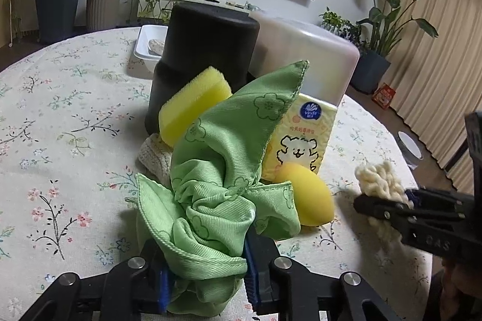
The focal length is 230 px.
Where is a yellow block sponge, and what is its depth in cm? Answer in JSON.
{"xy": [209, 88], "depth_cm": 13.5}
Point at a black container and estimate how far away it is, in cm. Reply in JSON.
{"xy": [204, 35], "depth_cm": 13.8}
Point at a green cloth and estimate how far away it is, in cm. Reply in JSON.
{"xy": [198, 222], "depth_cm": 9.1}
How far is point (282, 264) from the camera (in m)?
0.074
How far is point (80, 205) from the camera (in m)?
0.137
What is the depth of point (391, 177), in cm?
16.8
